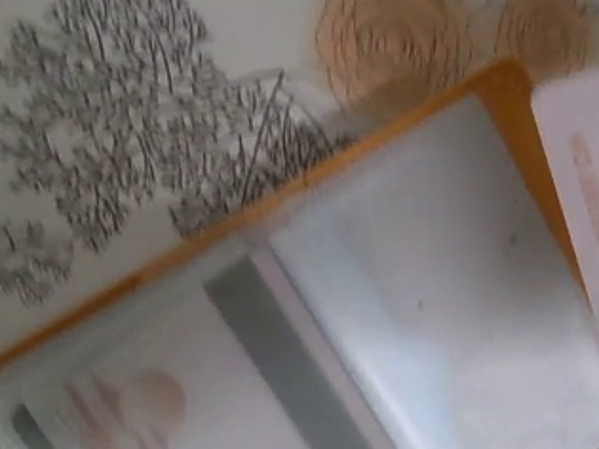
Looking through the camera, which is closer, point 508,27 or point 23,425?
point 23,425

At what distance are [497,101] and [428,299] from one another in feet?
0.16

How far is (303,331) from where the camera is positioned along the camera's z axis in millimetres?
160

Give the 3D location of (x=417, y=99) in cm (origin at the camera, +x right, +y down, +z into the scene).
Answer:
(2.9, -3.1, 18.2)

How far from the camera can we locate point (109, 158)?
0.543 ft

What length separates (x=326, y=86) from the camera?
0.581 feet

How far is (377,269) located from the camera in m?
0.17

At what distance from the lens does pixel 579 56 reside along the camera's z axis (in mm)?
193

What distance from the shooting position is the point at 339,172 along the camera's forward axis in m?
0.17

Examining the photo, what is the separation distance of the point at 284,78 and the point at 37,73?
0.05m

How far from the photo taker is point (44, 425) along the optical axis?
0.467 ft

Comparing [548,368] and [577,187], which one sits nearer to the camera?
[577,187]

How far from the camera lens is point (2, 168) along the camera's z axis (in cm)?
16.1

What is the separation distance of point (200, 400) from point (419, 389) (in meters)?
0.05

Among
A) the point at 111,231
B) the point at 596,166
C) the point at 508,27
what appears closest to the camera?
the point at 596,166

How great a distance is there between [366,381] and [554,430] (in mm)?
53

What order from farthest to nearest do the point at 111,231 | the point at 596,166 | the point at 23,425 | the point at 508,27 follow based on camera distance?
1. the point at 508,27
2. the point at 111,231
3. the point at 23,425
4. the point at 596,166

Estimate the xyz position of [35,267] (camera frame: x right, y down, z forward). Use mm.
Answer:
(-56, 9, 161)

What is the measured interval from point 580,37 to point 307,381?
4.58 inches

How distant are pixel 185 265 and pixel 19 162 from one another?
4.2cm

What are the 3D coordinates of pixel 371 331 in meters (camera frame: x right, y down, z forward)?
(0.016, 0.024, 0.164)

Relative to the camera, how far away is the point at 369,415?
16.3 centimetres

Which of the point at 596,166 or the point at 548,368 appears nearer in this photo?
the point at 596,166
